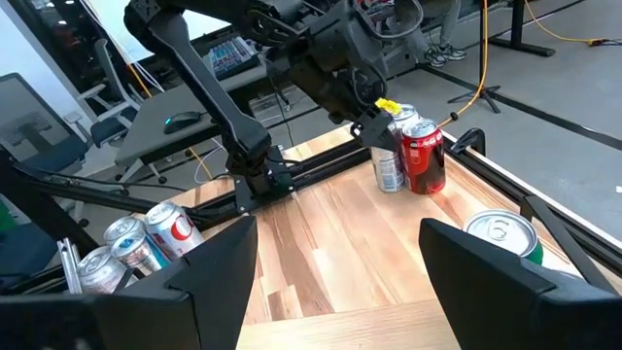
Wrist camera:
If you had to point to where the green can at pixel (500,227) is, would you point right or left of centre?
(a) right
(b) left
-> a
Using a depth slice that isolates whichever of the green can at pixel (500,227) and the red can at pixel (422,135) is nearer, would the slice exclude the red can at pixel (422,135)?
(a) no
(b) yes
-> b
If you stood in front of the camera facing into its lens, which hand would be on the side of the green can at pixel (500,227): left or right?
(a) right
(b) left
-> b
